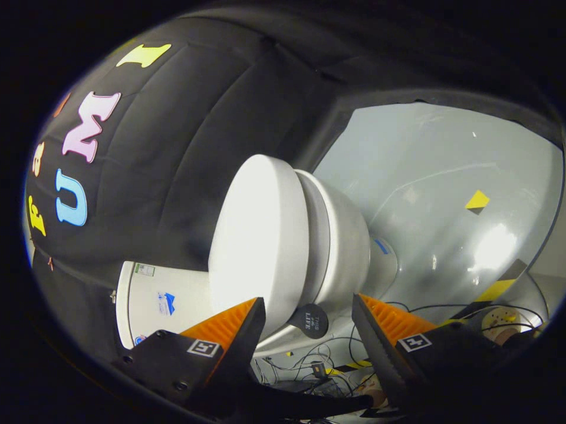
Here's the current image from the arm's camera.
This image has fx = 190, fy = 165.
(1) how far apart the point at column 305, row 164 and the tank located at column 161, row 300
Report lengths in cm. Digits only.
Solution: 85.7
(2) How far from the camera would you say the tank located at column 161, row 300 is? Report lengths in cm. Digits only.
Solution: 38.5
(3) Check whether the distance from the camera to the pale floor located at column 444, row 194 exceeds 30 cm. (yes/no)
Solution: Yes
